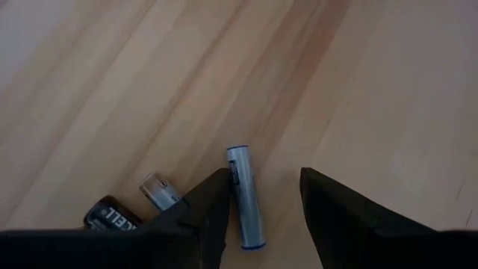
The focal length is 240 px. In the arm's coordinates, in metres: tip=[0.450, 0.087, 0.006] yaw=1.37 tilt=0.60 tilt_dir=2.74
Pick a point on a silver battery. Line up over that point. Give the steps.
Silver battery: at (246, 196)
Going straight down, the gripper lands at: (262, 178)
Offset right in the image ≈ -0.009 m
Offset up in the image ≈ -0.008 m
Image right, in the arm's axes = (cos(yaw), sin(yaw)) = (cos(1.37), sin(1.37)) = (0.199, 0.980)
Image up, in the arm's axes = (-sin(yaw), cos(yaw)) = (-0.980, 0.199)
Move = offset right * image right + offset up * image up = -0.009 * (0.199, 0.980) + (-0.008) * (-0.980, 0.199) = (0.006, -0.010) m
Goal = tip + move = (0.450, 0.087) + (0.006, -0.010) = (0.456, 0.077) m
Distance to move = sqrt(0.006^2 + (-0.010)^2) = 0.012 m
Lined up already (within 0.02 m)? 0.012 < 0.02, so yes
